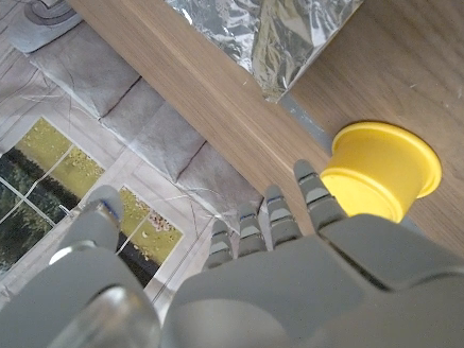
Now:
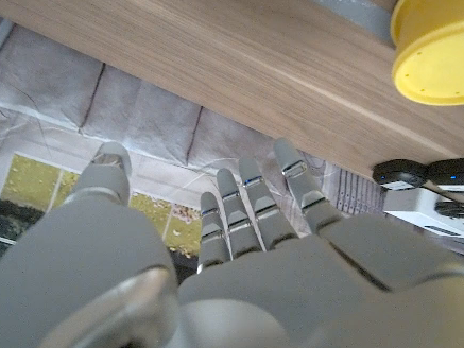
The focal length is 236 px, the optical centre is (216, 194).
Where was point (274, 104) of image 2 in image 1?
[258, 164]
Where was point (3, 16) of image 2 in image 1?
[77, 11]
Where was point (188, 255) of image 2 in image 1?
[147, 257]
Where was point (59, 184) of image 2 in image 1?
[66, 155]
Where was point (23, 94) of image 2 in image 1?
[68, 74]
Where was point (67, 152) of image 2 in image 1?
[83, 132]
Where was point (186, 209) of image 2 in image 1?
[160, 218]
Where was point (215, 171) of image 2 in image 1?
[197, 197]
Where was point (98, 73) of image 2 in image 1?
[133, 81]
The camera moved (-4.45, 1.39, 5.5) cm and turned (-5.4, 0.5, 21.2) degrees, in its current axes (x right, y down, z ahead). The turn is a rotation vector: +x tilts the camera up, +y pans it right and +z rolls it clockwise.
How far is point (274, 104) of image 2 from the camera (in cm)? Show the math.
Same point in image 1: (258, 164)
Lens distortion: small, but non-square pixels can throw off triangulation
Depth ≈ 34.6 cm
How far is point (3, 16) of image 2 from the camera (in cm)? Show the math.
Same point in image 1: (77, 11)
Lens distortion: small, but non-square pixels can throw off triangulation
Depth ≈ 38.4 cm
